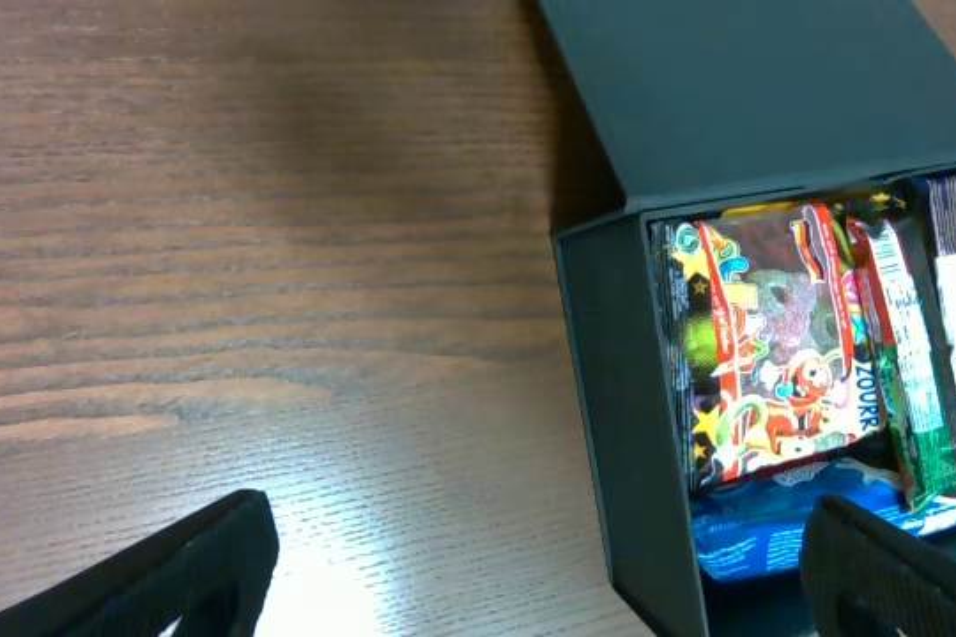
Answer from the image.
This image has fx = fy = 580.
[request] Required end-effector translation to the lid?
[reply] Right by 92 mm; up by 51 mm; forward by 183 mm
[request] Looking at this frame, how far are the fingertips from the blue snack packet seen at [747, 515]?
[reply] Around 179 mm
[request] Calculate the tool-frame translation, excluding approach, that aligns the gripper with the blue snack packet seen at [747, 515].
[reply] Right by 91 mm; down by 108 mm
